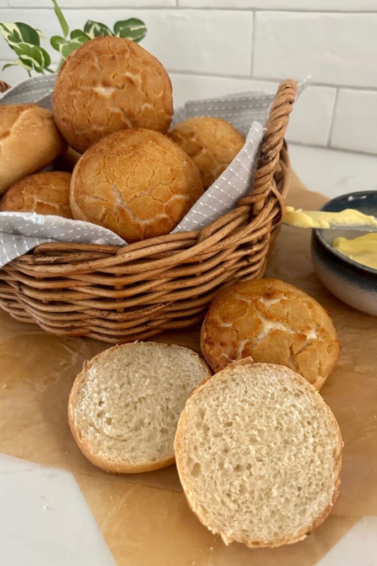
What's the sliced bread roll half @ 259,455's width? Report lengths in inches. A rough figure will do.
about 4in

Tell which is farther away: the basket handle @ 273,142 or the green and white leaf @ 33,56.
the green and white leaf

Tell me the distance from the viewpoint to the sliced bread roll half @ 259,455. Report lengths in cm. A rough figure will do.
about 37cm

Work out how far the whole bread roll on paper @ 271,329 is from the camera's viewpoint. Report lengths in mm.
about 430mm

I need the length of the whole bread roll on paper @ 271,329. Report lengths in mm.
about 90mm

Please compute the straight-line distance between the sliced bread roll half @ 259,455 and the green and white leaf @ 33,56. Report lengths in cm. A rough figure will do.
about 50cm

